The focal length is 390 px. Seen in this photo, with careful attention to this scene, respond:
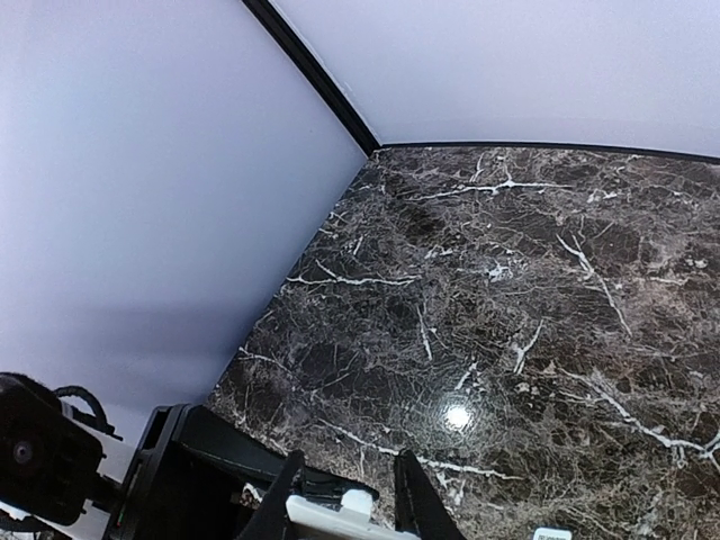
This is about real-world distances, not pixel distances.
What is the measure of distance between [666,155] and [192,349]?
2.784 ft

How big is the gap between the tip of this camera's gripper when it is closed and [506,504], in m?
0.319

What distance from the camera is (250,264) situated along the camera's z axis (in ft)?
2.402

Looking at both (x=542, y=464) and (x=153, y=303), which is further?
(x=153, y=303)

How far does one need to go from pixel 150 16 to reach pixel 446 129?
1.929ft

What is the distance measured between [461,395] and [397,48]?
55.2cm

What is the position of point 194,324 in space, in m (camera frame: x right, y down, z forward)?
(-0.287, 0.099, 0.669)

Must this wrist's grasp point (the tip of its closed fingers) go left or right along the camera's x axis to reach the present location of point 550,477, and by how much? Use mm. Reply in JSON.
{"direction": "right", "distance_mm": 195}

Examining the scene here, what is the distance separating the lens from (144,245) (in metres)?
0.587

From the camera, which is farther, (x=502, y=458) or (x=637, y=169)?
(x=637, y=169)

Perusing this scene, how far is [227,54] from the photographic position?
620 mm

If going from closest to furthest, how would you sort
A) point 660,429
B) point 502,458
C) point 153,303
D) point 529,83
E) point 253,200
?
point 660,429 < point 502,458 < point 529,83 < point 153,303 < point 253,200

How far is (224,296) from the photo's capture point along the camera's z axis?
0.705 meters

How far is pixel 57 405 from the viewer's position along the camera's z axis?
0.093 metres

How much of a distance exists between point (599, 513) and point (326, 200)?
74.6cm

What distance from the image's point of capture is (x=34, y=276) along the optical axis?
1.528 ft

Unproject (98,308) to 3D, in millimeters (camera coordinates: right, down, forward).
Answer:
(-416, 63, 546)

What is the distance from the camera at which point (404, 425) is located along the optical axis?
428 mm

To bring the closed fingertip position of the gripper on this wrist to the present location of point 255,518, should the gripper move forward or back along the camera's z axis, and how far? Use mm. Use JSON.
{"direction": "back", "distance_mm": 31}

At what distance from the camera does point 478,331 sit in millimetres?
445

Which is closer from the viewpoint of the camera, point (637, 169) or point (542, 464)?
point (542, 464)

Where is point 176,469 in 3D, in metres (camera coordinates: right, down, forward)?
(-0.069, 0.079, 0.130)

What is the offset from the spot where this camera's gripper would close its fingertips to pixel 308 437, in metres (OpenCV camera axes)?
(-0.056, 0.175, 0.400)

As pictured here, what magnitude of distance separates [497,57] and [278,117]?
43.1cm

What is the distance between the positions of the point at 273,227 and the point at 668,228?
0.672 meters

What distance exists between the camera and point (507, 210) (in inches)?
20.56

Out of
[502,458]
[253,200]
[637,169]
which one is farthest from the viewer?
[253,200]
